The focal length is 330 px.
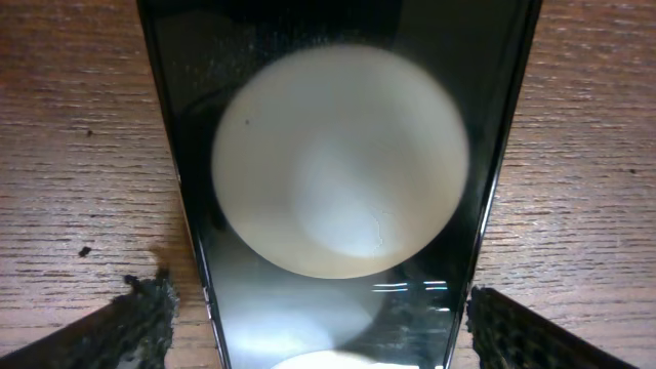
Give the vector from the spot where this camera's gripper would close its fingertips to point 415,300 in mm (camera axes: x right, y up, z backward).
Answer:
(27, 0, -3)

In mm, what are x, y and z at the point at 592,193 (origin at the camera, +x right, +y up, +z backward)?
(72, -2, -89)

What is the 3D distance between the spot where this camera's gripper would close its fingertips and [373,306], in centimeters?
1.5

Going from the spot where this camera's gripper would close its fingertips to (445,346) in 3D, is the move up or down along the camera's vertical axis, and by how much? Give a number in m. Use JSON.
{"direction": "down", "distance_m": 0.019}

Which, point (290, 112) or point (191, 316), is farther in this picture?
point (191, 316)

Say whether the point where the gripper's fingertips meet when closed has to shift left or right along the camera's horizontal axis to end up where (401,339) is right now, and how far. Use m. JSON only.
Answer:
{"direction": "right", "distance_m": 0.024}

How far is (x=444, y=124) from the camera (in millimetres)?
75

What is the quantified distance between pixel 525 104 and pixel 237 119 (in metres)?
0.07

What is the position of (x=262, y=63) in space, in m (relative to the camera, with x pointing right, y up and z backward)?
(-0.014, 0.025, -0.068)

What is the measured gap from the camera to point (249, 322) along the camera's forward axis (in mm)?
99

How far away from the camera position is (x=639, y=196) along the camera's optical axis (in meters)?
0.09

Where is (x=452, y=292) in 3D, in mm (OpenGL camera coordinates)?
(37, -32, -98)

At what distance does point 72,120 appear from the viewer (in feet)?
0.25

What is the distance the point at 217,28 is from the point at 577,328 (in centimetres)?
14.0

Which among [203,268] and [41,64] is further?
[203,268]

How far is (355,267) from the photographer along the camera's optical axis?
0.09 meters

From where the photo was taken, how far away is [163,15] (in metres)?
0.07

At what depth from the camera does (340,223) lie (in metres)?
0.08

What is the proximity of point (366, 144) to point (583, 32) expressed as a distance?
2.09 inches

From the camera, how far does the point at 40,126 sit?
0.08 m

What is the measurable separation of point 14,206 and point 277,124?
0.240 feet

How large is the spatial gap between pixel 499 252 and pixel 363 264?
41 millimetres

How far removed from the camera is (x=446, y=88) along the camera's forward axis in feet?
0.23
